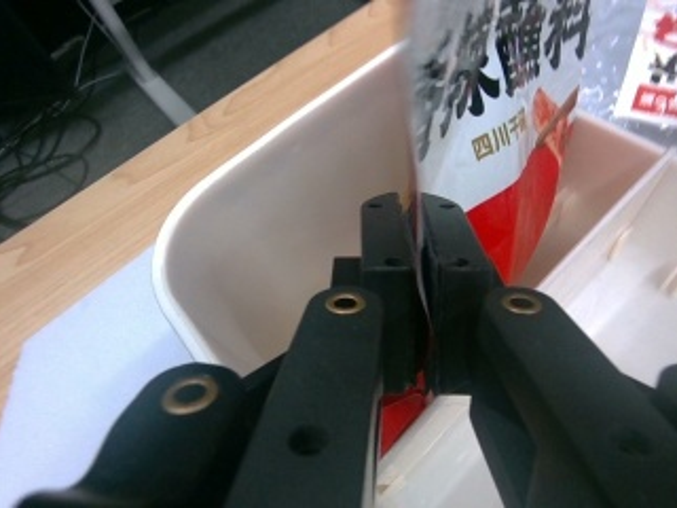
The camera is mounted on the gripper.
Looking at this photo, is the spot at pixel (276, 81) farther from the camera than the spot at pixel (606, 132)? yep
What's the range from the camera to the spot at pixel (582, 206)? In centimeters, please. 18.0
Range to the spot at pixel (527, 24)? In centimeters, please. 11.2
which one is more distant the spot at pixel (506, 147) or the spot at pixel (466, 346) spot at pixel (506, 147)
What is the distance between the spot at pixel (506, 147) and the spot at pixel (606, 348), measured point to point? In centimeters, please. 8.6
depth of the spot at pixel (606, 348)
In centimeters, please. 15.3
